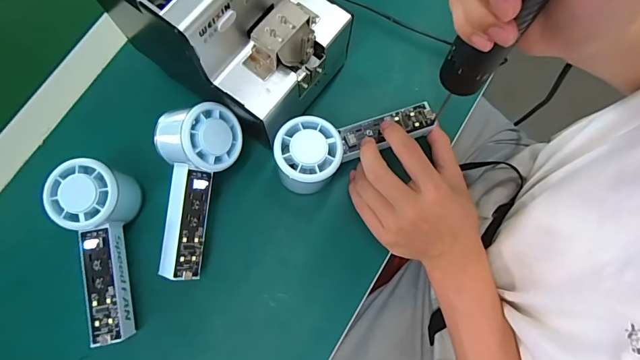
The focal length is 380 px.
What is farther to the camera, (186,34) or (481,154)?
(481,154)

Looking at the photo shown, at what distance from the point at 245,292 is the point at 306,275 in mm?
58

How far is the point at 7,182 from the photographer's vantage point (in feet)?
1.224

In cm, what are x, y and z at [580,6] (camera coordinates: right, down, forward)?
(13.3, -8.8, 19.5)

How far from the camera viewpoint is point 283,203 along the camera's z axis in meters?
0.370

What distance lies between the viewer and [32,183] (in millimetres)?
375

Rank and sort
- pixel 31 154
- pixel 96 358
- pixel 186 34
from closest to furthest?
pixel 186 34, pixel 96 358, pixel 31 154

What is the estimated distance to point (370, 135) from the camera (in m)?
0.345

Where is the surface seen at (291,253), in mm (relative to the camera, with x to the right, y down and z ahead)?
(-27, 69, 363)

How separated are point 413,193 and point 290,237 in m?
0.126

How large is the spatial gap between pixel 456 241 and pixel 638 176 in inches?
5.33

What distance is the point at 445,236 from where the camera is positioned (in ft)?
1.090

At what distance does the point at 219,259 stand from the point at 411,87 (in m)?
0.258

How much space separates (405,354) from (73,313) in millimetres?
403

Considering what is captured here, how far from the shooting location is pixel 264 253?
361mm

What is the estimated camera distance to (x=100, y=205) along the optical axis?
1.030 ft

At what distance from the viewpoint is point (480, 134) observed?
1.931 feet

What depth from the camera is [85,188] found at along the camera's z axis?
1.022ft

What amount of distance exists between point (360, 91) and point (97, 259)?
11.37 inches

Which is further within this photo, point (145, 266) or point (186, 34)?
point (145, 266)

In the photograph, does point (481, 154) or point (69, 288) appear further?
point (481, 154)

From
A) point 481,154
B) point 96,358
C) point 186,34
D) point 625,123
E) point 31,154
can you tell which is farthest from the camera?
point 481,154

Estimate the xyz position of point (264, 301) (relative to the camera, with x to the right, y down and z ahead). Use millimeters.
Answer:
(-51, 111, 351)
